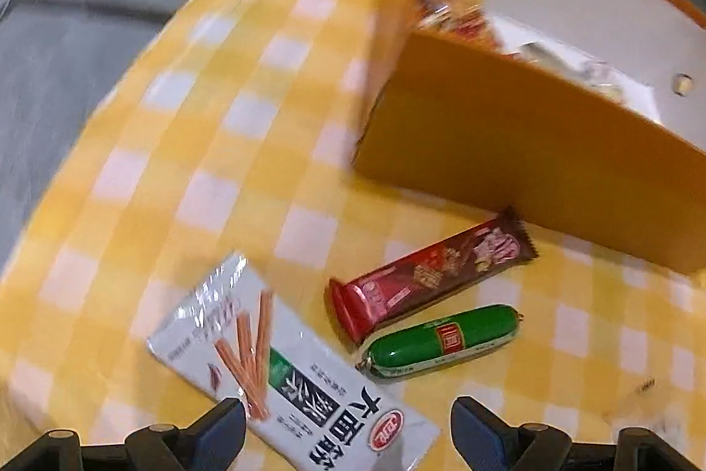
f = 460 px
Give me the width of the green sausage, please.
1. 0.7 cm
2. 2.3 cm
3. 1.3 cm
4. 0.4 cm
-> 2
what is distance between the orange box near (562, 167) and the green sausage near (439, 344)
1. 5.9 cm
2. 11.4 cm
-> 2
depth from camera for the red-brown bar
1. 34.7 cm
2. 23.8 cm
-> 2
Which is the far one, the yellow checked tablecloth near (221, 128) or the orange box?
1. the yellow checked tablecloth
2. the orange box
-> 1
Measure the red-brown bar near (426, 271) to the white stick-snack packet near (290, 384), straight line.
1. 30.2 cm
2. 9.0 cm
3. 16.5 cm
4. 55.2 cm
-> 2
